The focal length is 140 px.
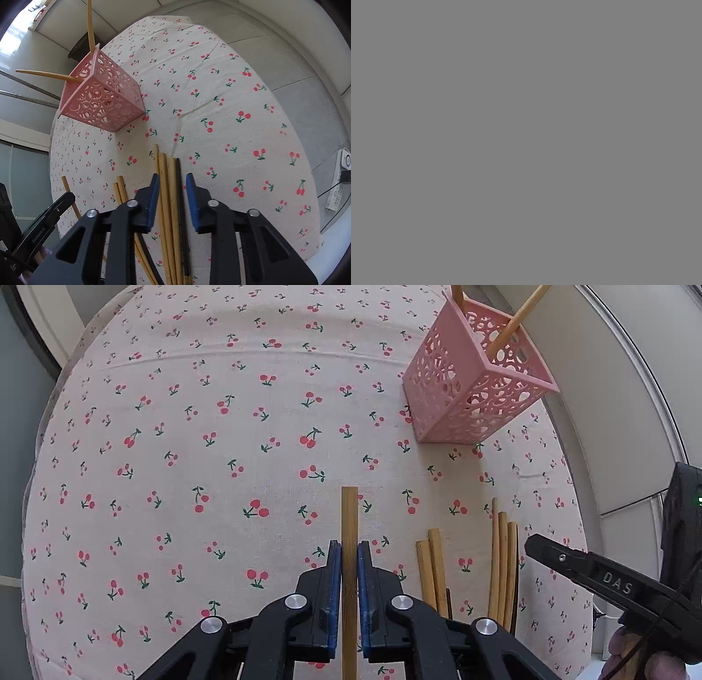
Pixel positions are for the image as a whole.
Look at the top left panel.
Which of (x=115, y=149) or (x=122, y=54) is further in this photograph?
(x=122, y=54)

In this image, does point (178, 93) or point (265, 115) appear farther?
point (178, 93)

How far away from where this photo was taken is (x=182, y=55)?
183 mm

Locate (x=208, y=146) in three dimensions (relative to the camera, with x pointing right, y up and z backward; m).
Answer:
(0.038, -0.002, -0.143)

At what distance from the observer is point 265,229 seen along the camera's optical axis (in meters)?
0.05

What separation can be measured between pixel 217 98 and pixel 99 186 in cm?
22.5

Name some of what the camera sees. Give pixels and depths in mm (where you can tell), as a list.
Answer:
- white power strip (338, 186)
- holder (103, 98): 130 mm

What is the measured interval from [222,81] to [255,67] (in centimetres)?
39.5

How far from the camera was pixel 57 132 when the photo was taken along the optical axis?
1.141ft

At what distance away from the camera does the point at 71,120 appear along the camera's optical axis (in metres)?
0.29

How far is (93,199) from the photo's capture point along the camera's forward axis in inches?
7.93

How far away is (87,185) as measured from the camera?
21.5 centimetres

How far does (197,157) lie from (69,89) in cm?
19.2

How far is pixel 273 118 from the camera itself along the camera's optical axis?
117mm

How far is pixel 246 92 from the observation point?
0.14 m

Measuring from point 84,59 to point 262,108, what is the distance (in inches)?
9.09

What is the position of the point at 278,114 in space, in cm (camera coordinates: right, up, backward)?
(11.7, 3.4, -11.5)

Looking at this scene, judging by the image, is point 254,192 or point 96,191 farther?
point 96,191
